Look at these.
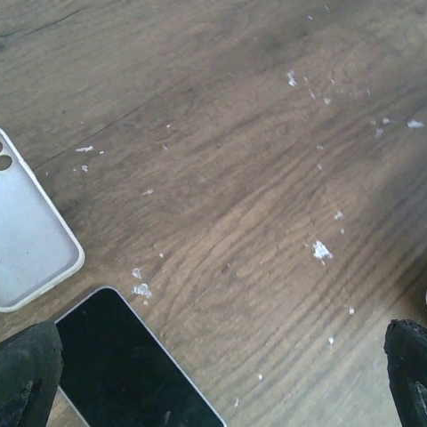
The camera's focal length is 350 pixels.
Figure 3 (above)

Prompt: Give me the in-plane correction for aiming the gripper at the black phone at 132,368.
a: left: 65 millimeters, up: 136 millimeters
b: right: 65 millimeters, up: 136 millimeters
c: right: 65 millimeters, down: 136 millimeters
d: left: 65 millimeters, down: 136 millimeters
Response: d

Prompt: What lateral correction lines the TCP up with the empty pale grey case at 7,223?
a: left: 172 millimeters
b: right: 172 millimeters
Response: a

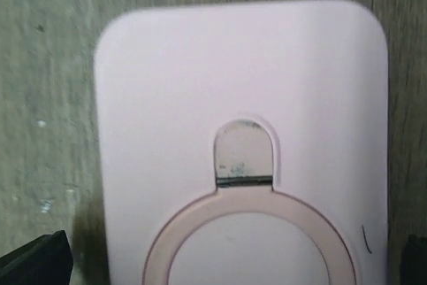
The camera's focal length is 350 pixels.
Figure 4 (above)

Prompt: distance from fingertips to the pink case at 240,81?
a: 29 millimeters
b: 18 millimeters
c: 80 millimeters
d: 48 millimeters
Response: d

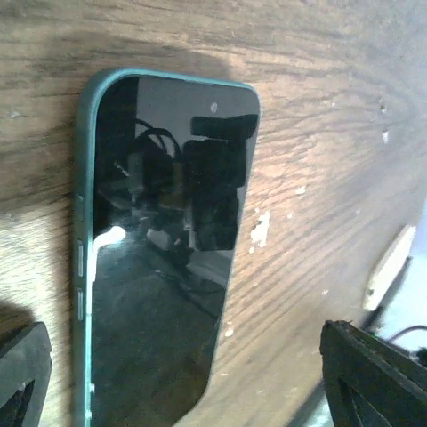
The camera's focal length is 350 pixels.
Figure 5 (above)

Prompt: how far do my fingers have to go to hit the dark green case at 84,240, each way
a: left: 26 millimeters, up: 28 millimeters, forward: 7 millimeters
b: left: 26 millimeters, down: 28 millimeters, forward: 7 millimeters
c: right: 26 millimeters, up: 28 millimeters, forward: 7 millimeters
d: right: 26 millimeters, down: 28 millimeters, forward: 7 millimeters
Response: a

